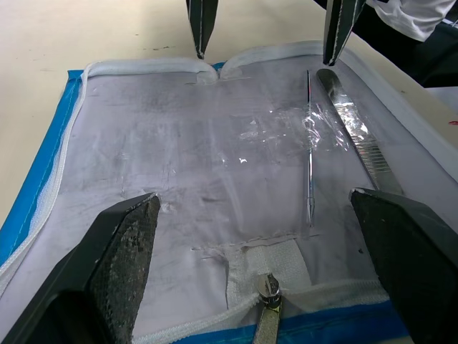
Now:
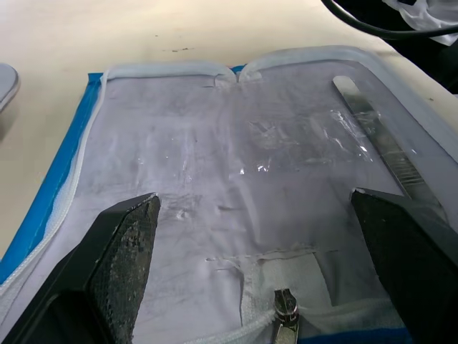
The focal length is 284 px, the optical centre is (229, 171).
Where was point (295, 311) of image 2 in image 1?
[278, 293]
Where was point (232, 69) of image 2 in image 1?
[213, 66]
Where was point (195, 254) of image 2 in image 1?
[181, 244]
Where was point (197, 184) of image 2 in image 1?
[182, 177]
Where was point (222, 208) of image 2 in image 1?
[206, 199]
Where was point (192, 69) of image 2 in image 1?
[174, 65]
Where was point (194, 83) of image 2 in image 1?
[176, 79]
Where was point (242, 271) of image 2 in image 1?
[227, 258]
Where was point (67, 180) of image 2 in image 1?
[51, 177]
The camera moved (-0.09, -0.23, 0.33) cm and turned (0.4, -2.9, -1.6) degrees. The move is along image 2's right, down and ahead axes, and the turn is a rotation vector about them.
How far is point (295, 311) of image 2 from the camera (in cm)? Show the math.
Same point in image 1: (278, 293)
Lens distortion: small
With the camera's turn undone = (278, 293) rotated by (-0.4, 2.9, 1.6) degrees = (290, 298)
Shift in y = 298 - 311 = -13 px
Pixels from centre = 298 - 171 = 127 px
Depth = (focal length · move down - pixels from centre · move ahead) / shift = (284 · (-0.23) - 127 · 0.33) / (-13) = (-65.32 - 41.91) / (-13) = -107.23 / (-13) = 8.2 cm
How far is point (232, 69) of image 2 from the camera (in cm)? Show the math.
Same point in image 1: (213, 66)
Lens distortion: small
With the camera's turn undone = (213, 66) rotated by (-0.4, 2.9, 1.6) degrees = (230, 68)
Shift in x = 230 - 232 = -2 px, too small to triangulate
Depth by eye ≈ 18.0 cm
